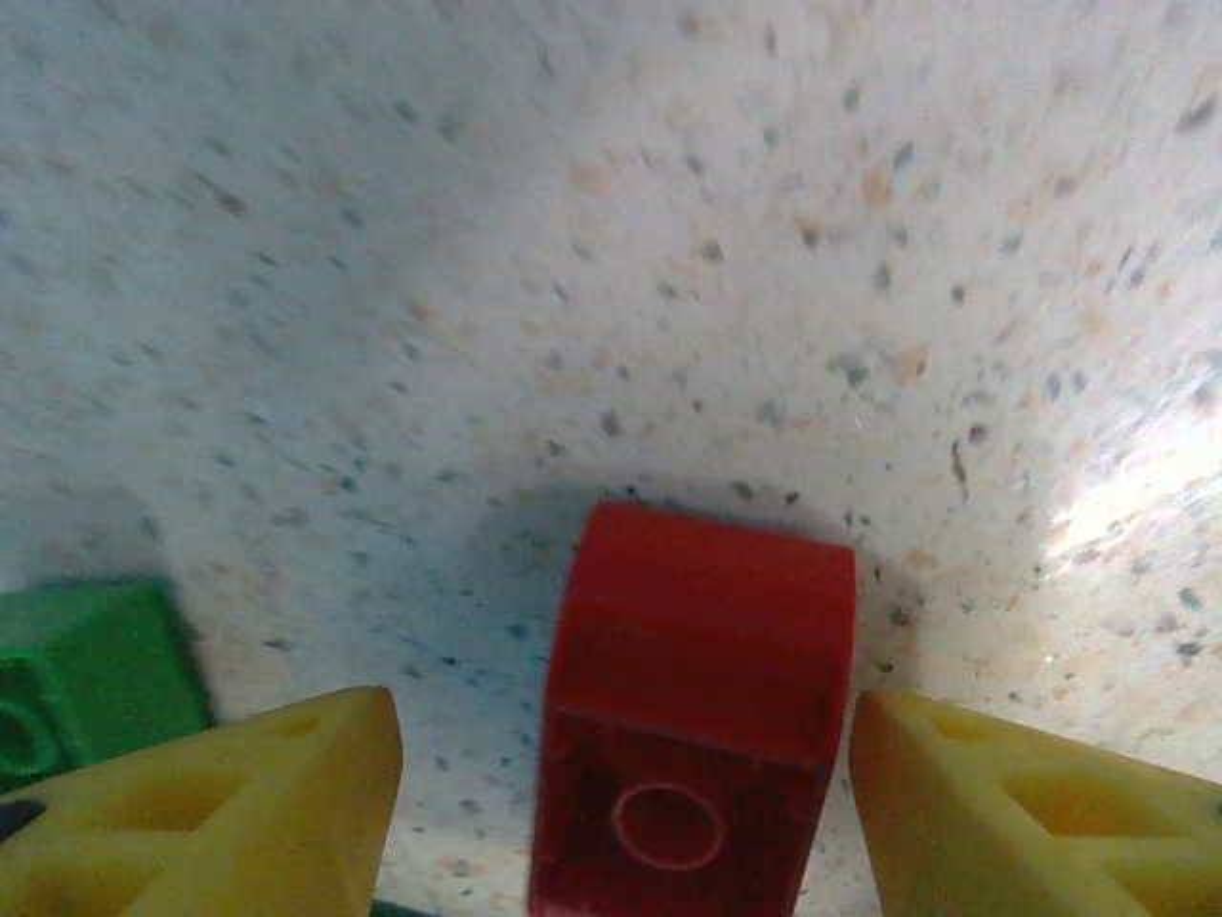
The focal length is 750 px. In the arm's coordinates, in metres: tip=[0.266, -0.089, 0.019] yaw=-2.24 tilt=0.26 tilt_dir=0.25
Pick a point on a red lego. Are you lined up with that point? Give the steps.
Red lego: pixel (697, 719)
Spot straight below the gripper: (620, 730)
Error right in the picture ~ 0.010 m
Error up in the picture ~ 0.009 m
Picture right, in the arm's axes = (cos(yaw), sin(yaw)) = (cos(-2.24), sin(-2.24)) = (-0.620, -0.784)
Picture up, in the arm's axes = (-sin(yaw), cos(yaw)) = (0.784, -0.620)
Move = error right * picture right + error up * picture up = 0.010 * (-0.620, -0.784) + 0.009 * (0.784, -0.620) = (0.001, -0.013) m
Goal = tip + move = (0.266, -0.089) + (0.001, -0.013) = (0.267, -0.102) m
Length of the move = sqrt(0.001**2 + (-0.013)**2) = 0.013 m
Lined up (within 0.02 m)? 0.013 < 0.02, so yes
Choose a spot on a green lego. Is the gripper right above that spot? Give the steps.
Green lego: pixel (86, 669)
Spot straight below the gripper: (620, 730)
Error right in the picture ~ -0.077 m
Error up in the picture ~ 0.000 m
Picture right, in the arm's axes = (cos(yaw), sin(yaw)) = (cos(-2.24), sin(-2.24)) = (-0.620, -0.784)
Picture up, in the arm's axes = (-sin(yaw), cos(yaw)) = (0.784, -0.620)
Move = error right * picture right + error up * picture up = -0.077 * (-0.620, -0.784) + 0.000 * (0.784, -0.620) = (0.048, 0.060) m
Goal = tip + move = (0.266, -0.089) + (0.048, 0.060) = (0.314, -0.029) m
Length of the move = sqrt(0.048**2 + 0.060**2) = 0.077 m
Lined up (within 0.02 m)? 0.077 >= 0.02, so no
